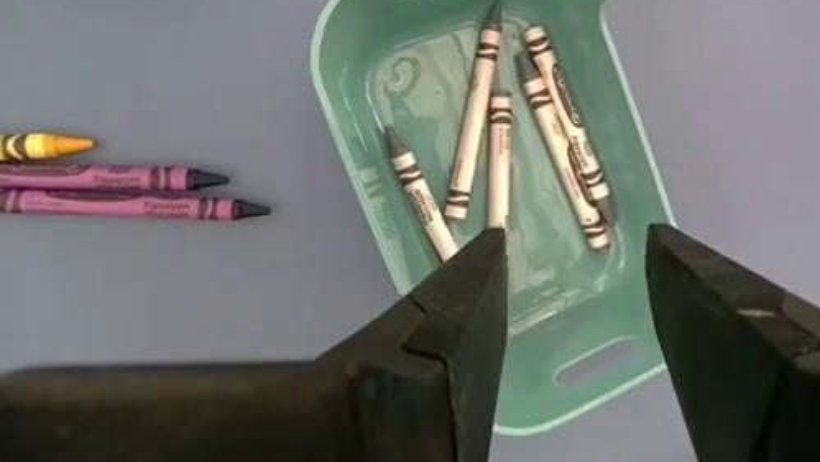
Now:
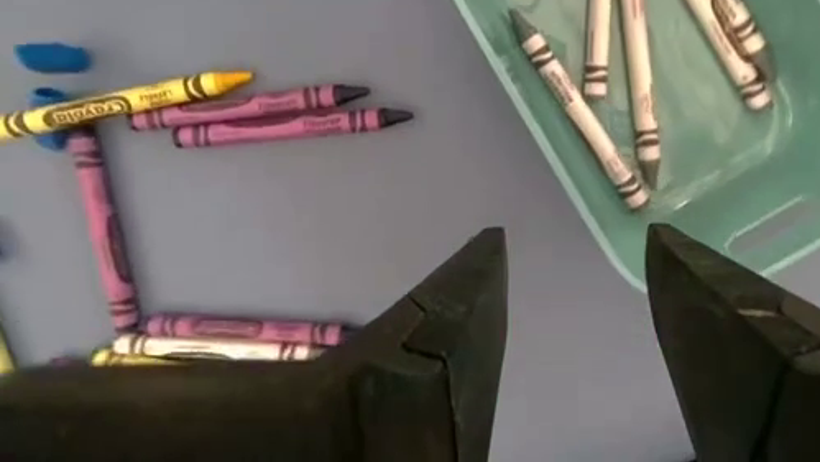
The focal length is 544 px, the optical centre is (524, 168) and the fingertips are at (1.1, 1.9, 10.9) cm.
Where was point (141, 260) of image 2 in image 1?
out of view
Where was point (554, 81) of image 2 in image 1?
[418, 199]
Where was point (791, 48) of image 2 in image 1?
[628, 200]
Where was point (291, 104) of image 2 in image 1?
[134, 181]
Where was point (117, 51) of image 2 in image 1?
out of view
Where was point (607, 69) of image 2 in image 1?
[469, 195]
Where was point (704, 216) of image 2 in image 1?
[538, 344]
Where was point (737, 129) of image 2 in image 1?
[577, 264]
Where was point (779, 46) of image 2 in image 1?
[620, 197]
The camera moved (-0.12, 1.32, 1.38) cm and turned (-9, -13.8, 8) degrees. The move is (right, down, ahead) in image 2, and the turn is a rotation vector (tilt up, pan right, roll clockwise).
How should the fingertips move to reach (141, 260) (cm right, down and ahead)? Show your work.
In image 1: out of view, so can't triangulate
Estimated depth ~ 21.9 cm
Right of the camera ~ -15.6 cm
Down from the camera ~ 3.8 cm
Offset = (right, down, depth) - fingertips = (-15.6, 3.8, 21.9) - (1.1, 1.9, 10.9) = (-16.7, 1.9, 11.0) cm
If I closed now, would that point be between the fingertips? no
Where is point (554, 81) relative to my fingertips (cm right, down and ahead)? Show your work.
In image 1: (418, 199)
Lens distortion: small
Without the rotation = (418, 199) rotated by (9, 13.8, -8) degrees = (549, 119)
Parallax in y = 119 - 81 = 38 px
Pixels from centre = 119 - 168 = -49 px
Depth = (focal length * move down - pixels from centre * move ahead) / parallax = (544 * 1.32 - (-49) * 1.38) / 38 = (718.08 - (-67.62)) / 38 = 785.7 / 38 = 20.7 cm
Right of the camera = (x - centre x) * depth / focal length = (554 - 524) * 20.7 / 544 = 1.1 cm
Down from the camera = (y - centre y) * depth / focal length = (81 - 168) * 20.7 / 544 = -3.3 cm
Offset = (right, down, depth) - fingertips = (1.1, -3.3, 20.7) - (1.1, 1.9, 10.9) = (0.0, -5.2, 9.8) cm
If I closed now, would that point be between the fingertips? no
